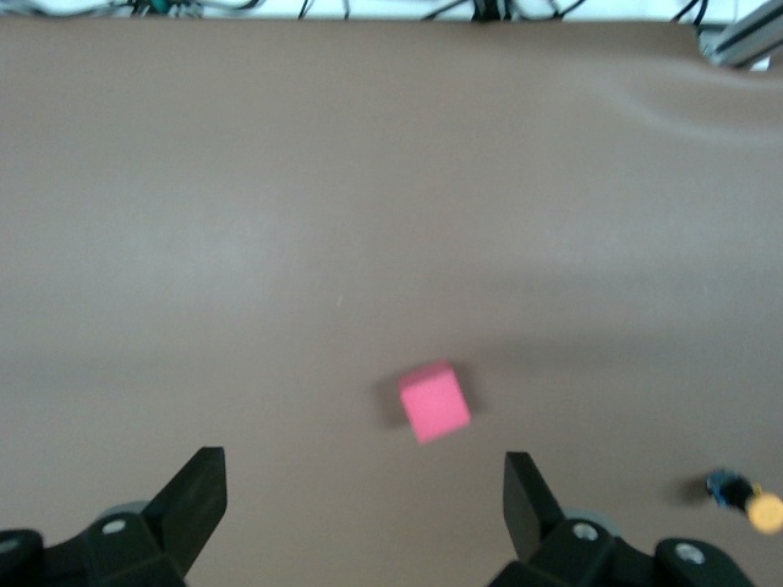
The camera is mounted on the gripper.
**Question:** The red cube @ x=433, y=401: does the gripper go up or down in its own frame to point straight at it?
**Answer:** down

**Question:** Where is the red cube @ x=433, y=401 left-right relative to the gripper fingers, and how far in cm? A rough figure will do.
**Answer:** right by 5

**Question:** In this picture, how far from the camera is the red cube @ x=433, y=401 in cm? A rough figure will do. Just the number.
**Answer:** 50

